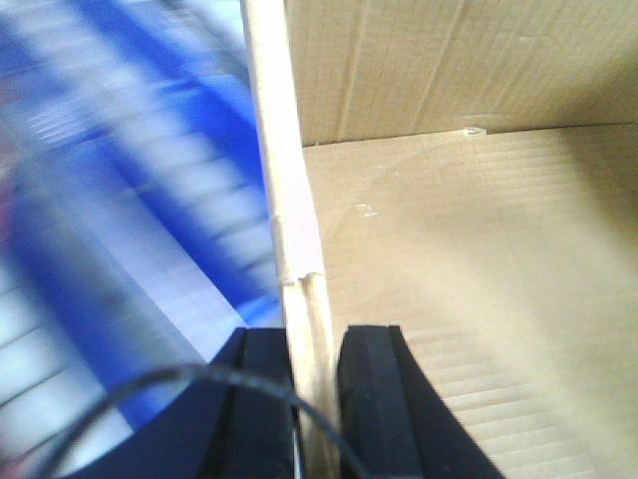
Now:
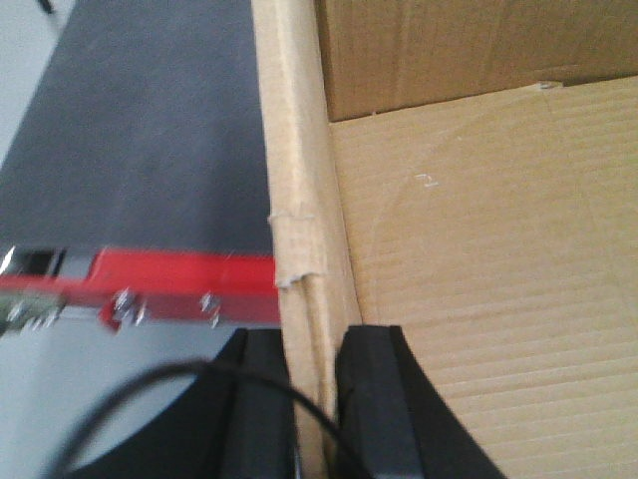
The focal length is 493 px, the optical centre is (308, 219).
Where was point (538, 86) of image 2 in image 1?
[466, 131]
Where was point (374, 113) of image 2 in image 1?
[317, 143]
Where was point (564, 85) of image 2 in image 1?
[487, 132]
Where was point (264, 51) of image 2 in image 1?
[264, 90]
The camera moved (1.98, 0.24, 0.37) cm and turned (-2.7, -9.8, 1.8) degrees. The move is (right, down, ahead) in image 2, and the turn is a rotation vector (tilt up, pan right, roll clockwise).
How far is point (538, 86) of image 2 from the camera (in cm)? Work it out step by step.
Match in image 1: (466, 131)
Lens distortion: small
Without the rotation = (466, 131) rotated by (2.7, 9.8, -1.8) degrees = (564, 93)
Disparity in x = 564 - 538 = 26 px
Pixels from centre = 564 - 308 = 256 px
Depth = (focal length * move right - pixels from centre * move ahead) / disparity = (493 * 1.98 - 256 * 0.37) / 26 = (976.14 - 94.72) / 26 = 881.42 / 26 = 33.9 cm
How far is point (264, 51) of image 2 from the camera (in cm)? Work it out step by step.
Match in image 1: (264, 90)
Lens distortion: small
Without the rotation = (264, 90) rotated by (2.7, 9.8, -1.8) degrees = (344, 65)
Disparity in x = 344 - 264 = 80 px
Pixels from centre = 344 - 308 = 36 px
Depth = (focal length * move right - pixels from centre * move ahead) / disparity = (493 * 1.98 - 36 * 0.37) / 80 = (976.14 - 13.32) / 80 = 962.82 / 80 = 12.0 cm
